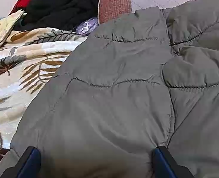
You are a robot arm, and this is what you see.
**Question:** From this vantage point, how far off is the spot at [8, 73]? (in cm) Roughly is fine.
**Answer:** 39

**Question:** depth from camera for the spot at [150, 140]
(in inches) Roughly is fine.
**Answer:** 4

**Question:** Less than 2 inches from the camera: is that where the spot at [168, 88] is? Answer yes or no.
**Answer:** No

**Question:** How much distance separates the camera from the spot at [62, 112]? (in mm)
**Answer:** 141

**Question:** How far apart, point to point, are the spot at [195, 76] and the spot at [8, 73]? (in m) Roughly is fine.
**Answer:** 0.41

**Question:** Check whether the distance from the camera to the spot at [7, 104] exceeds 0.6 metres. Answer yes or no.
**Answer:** No

